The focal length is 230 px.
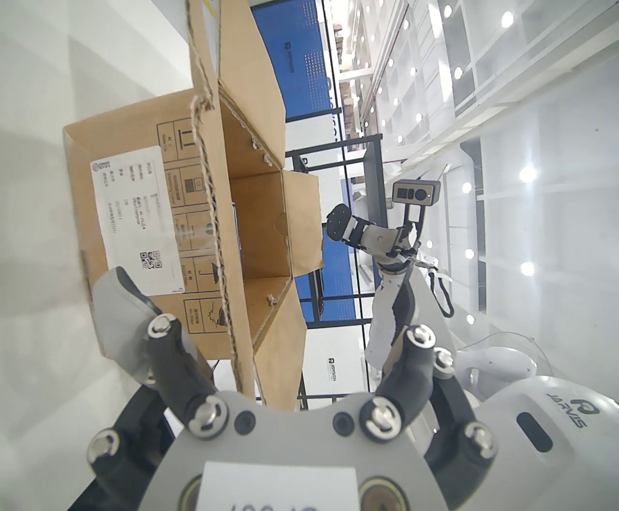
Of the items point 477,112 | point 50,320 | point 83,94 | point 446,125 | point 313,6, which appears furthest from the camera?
point 446,125

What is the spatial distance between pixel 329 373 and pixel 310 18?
184.00 inches

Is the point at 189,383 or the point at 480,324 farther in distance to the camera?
the point at 480,324

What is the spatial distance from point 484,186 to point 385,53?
3.40 meters

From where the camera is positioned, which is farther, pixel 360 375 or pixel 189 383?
pixel 360 375

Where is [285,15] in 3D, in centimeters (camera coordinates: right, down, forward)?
(-13.1, -301.7, 267.9)

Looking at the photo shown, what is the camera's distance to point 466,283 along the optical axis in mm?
4869

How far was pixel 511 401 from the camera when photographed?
35.4 centimetres

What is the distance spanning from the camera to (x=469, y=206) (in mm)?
4493

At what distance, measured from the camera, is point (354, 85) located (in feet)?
16.92

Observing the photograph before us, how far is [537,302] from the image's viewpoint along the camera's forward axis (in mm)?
3682

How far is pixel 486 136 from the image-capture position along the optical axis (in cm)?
393.0

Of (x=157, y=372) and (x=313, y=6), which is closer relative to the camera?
(x=157, y=372)

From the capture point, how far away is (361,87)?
203.29 inches

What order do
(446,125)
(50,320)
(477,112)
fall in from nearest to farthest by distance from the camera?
(50,320) → (477,112) → (446,125)

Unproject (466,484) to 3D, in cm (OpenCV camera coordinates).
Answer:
(4.4, 5.7, 5.3)

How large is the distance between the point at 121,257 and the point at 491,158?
217.46 inches

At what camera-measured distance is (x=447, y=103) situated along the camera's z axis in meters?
4.05

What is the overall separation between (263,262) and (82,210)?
0.32 metres

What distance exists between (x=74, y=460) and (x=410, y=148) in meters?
5.98

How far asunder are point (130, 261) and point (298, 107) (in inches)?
131.39

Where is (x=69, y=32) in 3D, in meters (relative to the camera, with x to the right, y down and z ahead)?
(-0.231, -0.232, 0.200)

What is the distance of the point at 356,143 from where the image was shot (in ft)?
3.04
